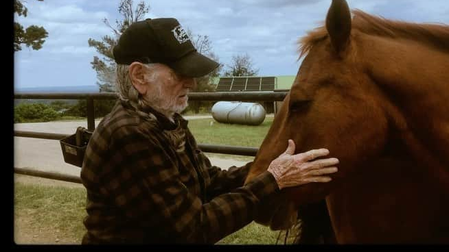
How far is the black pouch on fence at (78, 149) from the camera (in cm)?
240.8
